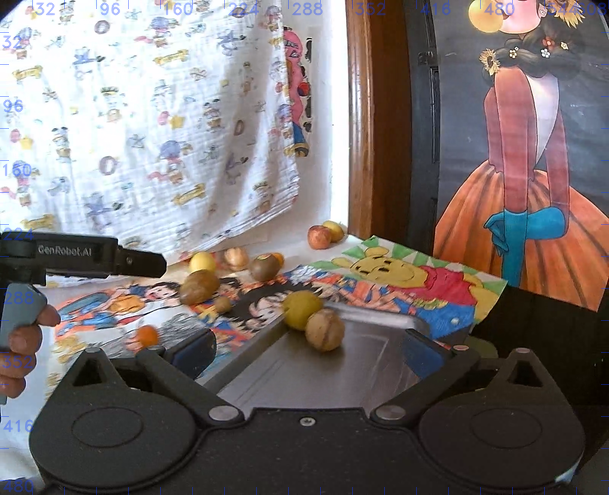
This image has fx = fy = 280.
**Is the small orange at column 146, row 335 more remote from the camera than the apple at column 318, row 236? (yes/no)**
No.

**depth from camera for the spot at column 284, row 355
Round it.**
33 centimeters.

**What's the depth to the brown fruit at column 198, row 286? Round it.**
43 centimeters.

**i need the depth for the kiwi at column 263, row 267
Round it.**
52 centimeters.

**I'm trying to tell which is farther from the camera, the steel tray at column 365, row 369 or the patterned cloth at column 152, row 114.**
The patterned cloth.

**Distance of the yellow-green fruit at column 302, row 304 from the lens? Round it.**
37 centimeters.

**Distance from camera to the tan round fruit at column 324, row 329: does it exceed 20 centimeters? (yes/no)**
Yes.

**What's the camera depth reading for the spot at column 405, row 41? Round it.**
67 centimeters.

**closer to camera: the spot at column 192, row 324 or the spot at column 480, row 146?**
The spot at column 192, row 324.

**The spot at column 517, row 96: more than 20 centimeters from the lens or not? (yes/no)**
Yes.

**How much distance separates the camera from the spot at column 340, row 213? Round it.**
80 centimeters.

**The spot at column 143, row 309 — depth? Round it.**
42 centimeters.

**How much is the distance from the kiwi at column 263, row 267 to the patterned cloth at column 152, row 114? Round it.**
36 centimeters.

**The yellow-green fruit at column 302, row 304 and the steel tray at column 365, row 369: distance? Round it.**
12 centimeters.

